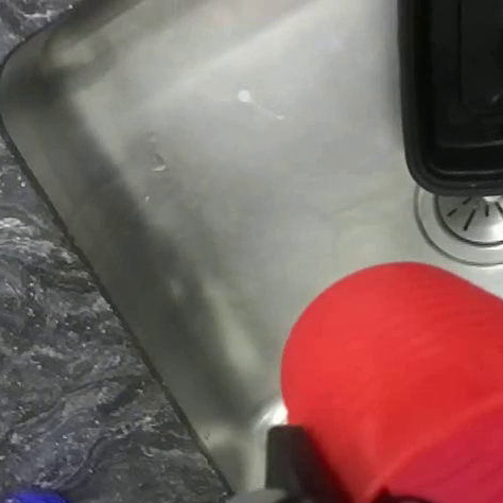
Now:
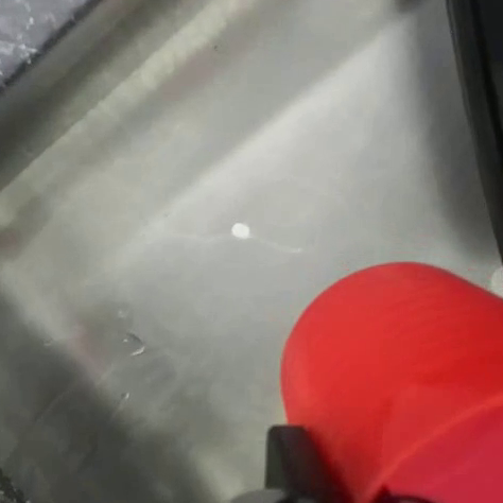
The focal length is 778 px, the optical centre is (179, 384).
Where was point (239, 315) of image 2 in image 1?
[233, 155]
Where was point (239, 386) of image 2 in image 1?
[225, 206]
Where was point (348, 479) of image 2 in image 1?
on the gripper
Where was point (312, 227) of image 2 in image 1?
[293, 102]
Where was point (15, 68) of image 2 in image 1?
out of view
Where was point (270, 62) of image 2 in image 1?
out of view
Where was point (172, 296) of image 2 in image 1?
[190, 133]
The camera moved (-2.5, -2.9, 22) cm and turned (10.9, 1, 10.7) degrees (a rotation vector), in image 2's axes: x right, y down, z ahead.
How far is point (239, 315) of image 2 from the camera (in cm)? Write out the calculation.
In image 1: (233, 155)
Lens distortion: small
Corrected for the turn = (233, 155) rotated by (-10.9, -1, -10.7) degrees = (189, 304)
Parallax in x = 189 - 239 = -50 px
Pixels from centre = 189 - 179 = 10 px
Depth = (focal length * move right - pixels from centre * move ahead) / parallax = (778 * (-2.5) - 10 * 22) / (-50) = (-1945 - 220) / (-50) = -2165 / (-50) = 43.3 cm
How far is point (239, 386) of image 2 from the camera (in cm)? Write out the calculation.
In image 1: (225, 206)
Lens distortion: small
Corrected for the turn = (225, 206) rotated by (-10.9, -1, -10.7) degrees = (191, 352)
Parallax in x = 191 - 239 = -48 px
Pixels from centre = 191 - 179 = 12 px
Depth = (focal length * move right - pixels from centre * move ahead) / parallax = (778 * (-2.5) - 12 * 22) / (-48) = (-1945 - 264) / (-48) = -2209 / (-48) = 46.0 cm
